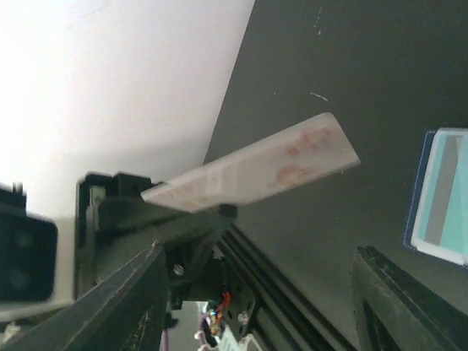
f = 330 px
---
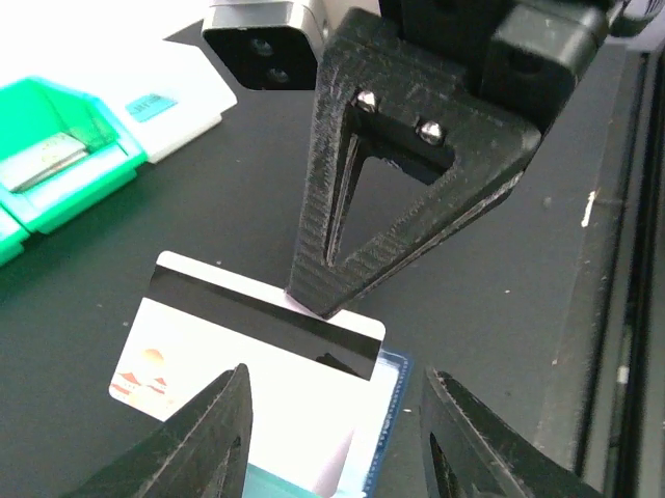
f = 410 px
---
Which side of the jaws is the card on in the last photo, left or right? Left
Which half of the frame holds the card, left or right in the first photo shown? Right
